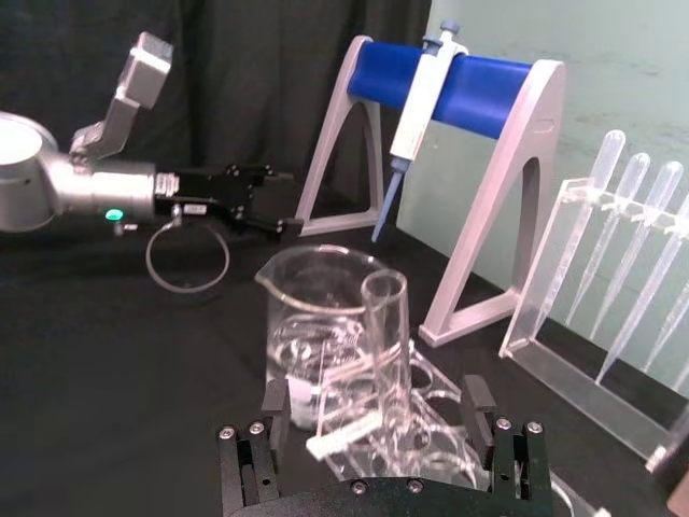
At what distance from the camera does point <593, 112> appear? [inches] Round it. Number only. 27
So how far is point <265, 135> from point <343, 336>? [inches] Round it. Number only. 28
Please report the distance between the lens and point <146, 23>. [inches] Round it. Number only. 27
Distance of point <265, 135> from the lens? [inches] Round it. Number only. 36
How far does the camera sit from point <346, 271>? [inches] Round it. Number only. 14
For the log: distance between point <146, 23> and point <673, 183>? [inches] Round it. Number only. 30
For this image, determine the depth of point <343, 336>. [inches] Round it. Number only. 11
